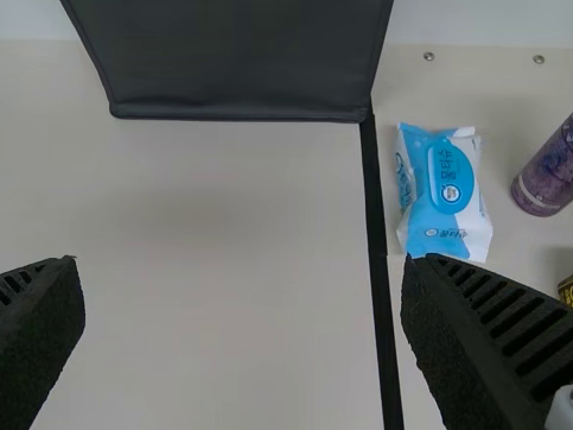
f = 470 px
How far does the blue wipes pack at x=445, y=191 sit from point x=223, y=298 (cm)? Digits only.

23.4

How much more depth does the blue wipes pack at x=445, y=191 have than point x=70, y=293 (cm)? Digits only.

34.0

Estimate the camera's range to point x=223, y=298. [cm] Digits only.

44.5

